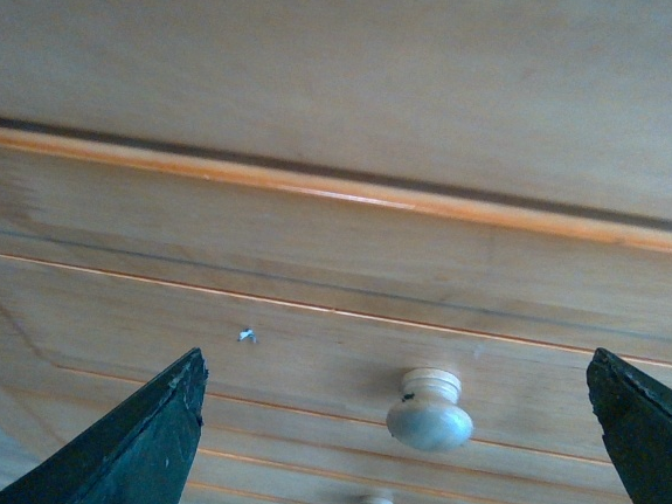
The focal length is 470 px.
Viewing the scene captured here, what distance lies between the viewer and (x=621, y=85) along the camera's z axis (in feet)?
0.24

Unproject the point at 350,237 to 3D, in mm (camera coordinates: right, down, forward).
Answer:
(3, -3, 107)

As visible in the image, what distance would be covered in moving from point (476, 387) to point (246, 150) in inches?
4.00

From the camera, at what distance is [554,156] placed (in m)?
0.09

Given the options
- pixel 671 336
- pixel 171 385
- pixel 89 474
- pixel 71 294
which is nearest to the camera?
pixel 89 474

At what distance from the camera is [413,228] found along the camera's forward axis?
10.2 cm

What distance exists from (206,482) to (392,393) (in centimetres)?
18.2

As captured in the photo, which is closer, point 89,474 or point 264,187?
point 89,474

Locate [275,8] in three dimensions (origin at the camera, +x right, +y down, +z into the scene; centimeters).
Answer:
(-1.0, -3.9, 7.5)

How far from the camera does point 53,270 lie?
138 millimetres

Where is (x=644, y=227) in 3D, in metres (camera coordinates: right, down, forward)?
(0.064, -0.005, 0.094)

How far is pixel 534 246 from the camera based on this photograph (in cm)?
10.0

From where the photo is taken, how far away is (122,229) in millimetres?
119

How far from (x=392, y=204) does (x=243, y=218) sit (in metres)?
0.04

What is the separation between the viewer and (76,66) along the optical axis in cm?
8.9

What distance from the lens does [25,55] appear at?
3.50 inches

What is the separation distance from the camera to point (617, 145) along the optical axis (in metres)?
0.08

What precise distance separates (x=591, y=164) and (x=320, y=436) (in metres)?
0.15

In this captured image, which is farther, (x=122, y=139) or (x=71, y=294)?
(x=71, y=294)

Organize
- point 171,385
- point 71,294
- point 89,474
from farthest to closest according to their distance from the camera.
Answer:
point 71,294
point 171,385
point 89,474

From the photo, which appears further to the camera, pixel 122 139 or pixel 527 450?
pixel 527 450

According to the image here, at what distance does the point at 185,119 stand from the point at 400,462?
17.3 centimetres

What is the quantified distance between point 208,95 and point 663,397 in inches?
3.94
